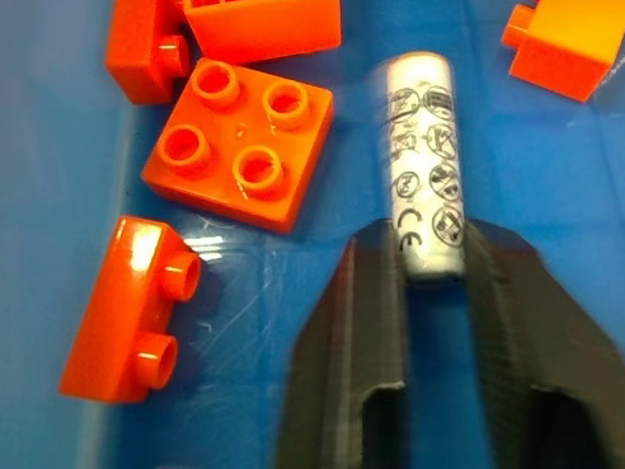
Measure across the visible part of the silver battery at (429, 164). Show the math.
Real size ≈ 1.5 cm
Edges: (389, 169), (458, 162)
Size in the image = √((458 − 389)² + (169 − 162)²) = 69 px
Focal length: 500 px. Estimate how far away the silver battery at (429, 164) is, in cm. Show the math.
Depth = focal length × real size ÷ size in the image = 500 × 1.5 ÷ 69 = 10.9 cm
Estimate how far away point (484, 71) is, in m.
0.124
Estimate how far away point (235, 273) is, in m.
0.105
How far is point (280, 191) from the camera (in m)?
0.101
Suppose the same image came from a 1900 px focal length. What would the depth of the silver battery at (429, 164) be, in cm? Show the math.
Depth = focal length × real size ÷ size in the image = 1900 × 1.5 ÷ 69 = 41.3 cm
